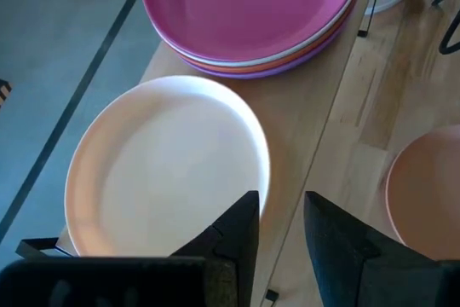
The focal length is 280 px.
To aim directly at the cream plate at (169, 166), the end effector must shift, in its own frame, down.
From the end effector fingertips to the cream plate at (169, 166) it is 17.0 centimeters.
